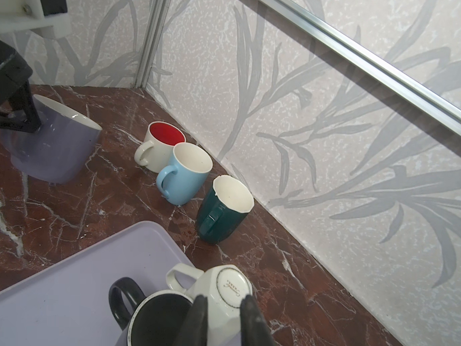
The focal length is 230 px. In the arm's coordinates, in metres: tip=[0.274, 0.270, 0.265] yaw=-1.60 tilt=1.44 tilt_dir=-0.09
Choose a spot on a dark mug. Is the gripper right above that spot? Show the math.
Dark mug: at (159, 324)
Where the gripper would land: below the picture
Error right in the picture ≈ 0.007 m
Error up in the picture ≈ 0.055 m
Picture right, in the arm's axes = (cos(yaw), sin(yaw)) = (cos(-1.60), sin(-1.60)) = (-0.029, -1.000)
Picture up, in the arm's axes = (-sin(yaw), cos(yaw)) = (1.000, -0.029)
Move = error right × picture right + error up × picture up = 0.007 × (-0.029, -1.000) + 0.055 × (1.000, -0.029) = (0.055, -0.009) m
Target = tip + move = (0.274, 0.270) + (0.055, -0.009) = (0.329, 0.261) m
Distance to move = √(0.055² + (-0.009)²) = 0.056 m
Lined up (within 0.02 m)? 0.056 ≥ 0.02, so no
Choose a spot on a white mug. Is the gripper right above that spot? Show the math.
White mug: at (226, 287)
Where the gripper would land: below the picture
Error right in the picture ≈ 0.075 m
Error up in the picture ≈ 0.101 m
Picture right, in the arm's axes = (cos(yaw), sin(yaw)) = (cos(-1.60), sin(-1.60)) = (-0.029, -1.000)
Picture up, in the arm's axes = (-sin(yaw), cos(yaw)) = (1.000, -0.029)
Move = error right × picture right + error up × picture up = 0.075 × (-0.029, -1.000) + 0.101 × (1.000, -0.029) = (0.099, -0.078) m
Target = tip + move = (0.274, 0.270) + (0.099, -0.078) = (0.373, 0.192) m
Distance to move = √(0.099² + (-0.078)²) = 0.126 m
Lined up (within 0.02 m)? 0.126 ≥ 0.02, so no
